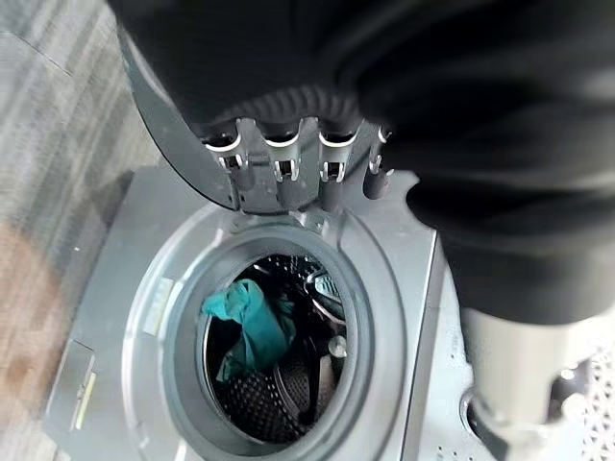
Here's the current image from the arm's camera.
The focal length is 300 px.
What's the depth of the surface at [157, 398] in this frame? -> I'd estimate 0.430 m.
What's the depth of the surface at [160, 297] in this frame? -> I'd estimate 0.482 m.
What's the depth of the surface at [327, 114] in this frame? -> I'd estimate 0.084 m.
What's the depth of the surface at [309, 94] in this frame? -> I'd estimate 0.070 m.
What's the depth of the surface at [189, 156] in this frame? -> I'd estimate 0.440 m.
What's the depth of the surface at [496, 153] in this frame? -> I'd estimate 0.049 m.
